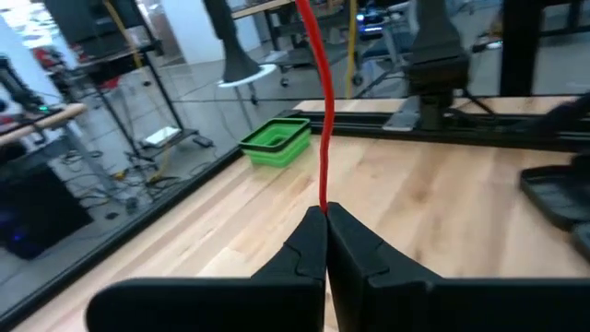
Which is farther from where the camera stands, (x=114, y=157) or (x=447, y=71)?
(x=114, y=157)

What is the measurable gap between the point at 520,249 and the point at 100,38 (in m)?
2.882

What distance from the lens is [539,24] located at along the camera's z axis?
2.249 feet

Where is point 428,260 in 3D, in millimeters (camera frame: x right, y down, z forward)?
(141, 99, 322)

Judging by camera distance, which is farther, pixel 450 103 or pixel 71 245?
pixel 71 245

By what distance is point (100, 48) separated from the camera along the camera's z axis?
2318mm

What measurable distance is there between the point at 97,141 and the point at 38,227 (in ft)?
5.675

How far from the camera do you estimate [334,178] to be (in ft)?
1.654

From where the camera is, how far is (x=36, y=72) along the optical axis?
3.461 meters

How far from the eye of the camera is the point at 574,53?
2497 mm

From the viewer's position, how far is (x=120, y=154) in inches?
124.77

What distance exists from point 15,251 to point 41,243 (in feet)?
0.423

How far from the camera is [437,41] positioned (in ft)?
1.414

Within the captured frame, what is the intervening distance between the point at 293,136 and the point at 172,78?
16.344ft

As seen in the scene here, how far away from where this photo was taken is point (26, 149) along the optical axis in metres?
2.096

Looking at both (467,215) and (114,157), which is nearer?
(467,215)

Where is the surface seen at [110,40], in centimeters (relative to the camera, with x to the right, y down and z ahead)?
(-149.3, -102.6, 235.4)
